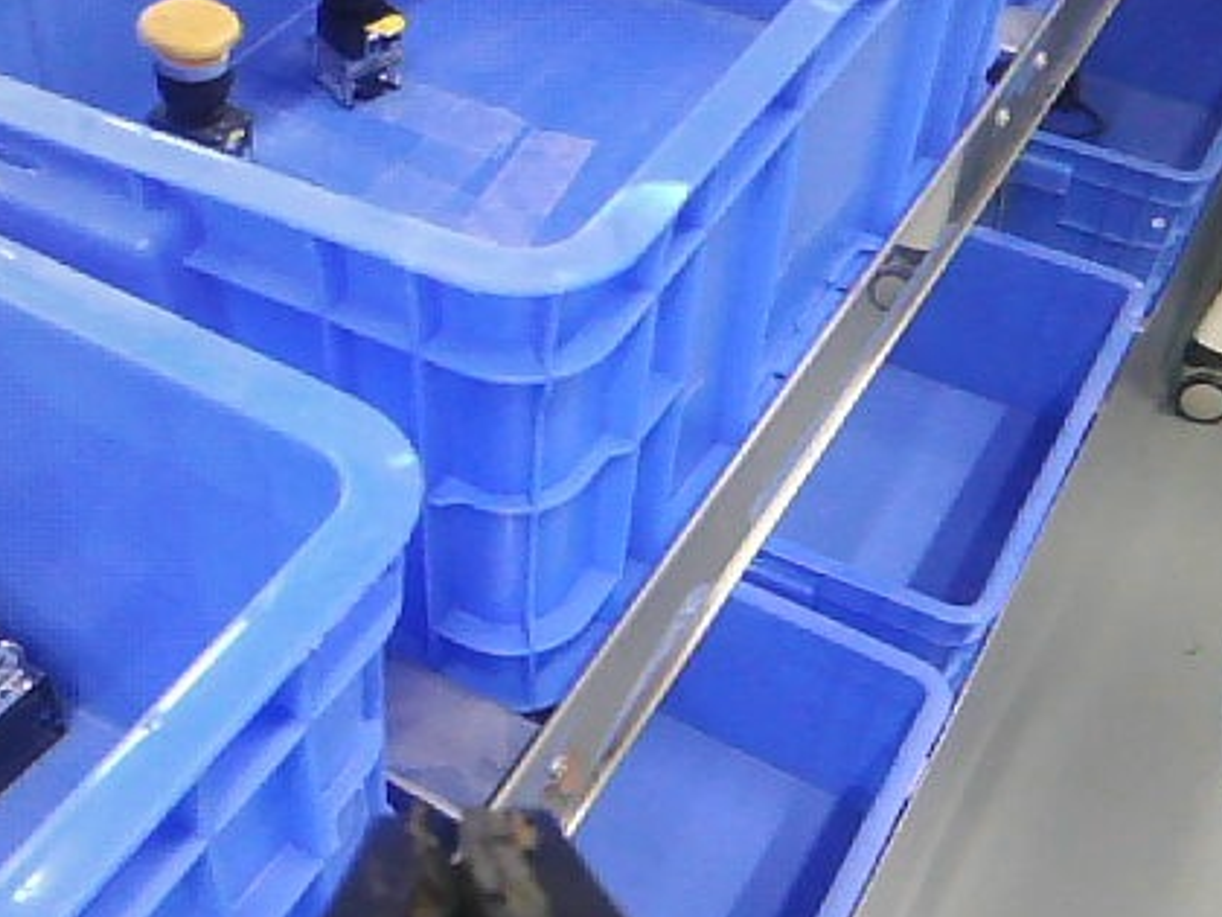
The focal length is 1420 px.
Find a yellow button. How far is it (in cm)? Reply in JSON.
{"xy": [190, 30], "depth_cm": 53.4}
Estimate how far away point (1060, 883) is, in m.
1.23
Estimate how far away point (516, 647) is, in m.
0.40
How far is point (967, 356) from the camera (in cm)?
122.4
